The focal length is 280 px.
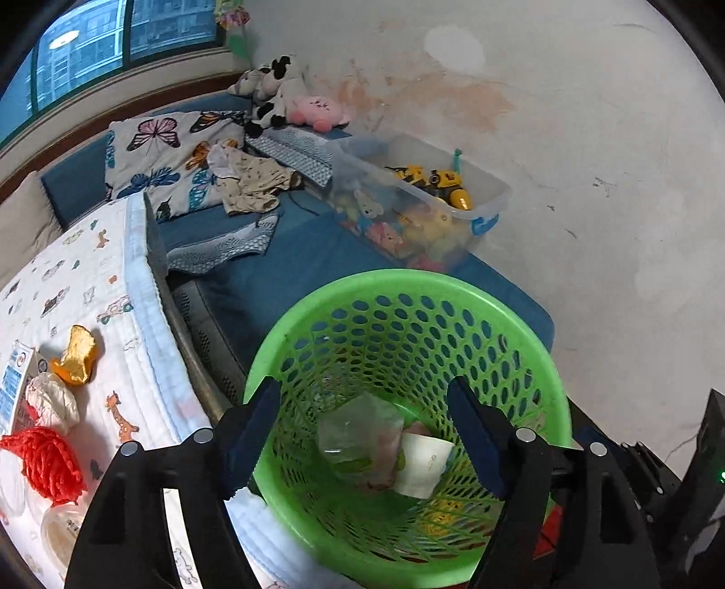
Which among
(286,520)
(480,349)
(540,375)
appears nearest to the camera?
(286,520)

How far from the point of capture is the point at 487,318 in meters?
0.264

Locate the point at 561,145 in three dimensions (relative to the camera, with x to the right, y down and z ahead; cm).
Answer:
(49.4, -40.2, 46.7)

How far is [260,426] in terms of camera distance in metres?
0.083

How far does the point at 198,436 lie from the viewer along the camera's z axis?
2.65 inches

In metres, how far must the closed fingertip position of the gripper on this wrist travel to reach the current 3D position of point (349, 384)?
0.253

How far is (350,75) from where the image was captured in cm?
75.9

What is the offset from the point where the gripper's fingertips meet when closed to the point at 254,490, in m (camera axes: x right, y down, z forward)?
(-0.067, 0.080, 0.009)

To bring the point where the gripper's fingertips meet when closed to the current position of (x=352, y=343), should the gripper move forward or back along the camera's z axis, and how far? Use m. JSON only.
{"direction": "forward", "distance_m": 0.176}

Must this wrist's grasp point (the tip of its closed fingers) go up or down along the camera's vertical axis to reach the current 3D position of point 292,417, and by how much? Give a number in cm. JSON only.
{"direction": "down", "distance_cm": 7.1}

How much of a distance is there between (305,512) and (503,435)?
0.463 ft

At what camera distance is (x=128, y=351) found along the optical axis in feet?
0.585

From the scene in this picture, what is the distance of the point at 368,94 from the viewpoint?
0.771 meters

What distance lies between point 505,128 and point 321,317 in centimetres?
70.6

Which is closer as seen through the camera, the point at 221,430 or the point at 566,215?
the point at 221,430

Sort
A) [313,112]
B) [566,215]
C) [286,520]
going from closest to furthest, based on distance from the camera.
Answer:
[286,520], [566,215], [313,112]

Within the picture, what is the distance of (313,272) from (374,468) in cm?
47.8

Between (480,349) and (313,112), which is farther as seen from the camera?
(313,112)

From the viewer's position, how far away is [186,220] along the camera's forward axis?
0.768m

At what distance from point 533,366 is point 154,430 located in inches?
13.04

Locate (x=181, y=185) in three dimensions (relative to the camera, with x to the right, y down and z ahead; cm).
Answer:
(-62.7, -43.1, 75.8)

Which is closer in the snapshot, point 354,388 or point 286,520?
point 286,520

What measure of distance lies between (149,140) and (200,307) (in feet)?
2.376

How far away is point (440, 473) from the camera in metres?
0.310

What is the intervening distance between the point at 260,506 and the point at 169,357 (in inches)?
5.26

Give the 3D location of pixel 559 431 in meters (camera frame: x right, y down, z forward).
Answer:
(0.176, 0.109, 0.183)

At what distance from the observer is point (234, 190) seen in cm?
80.7
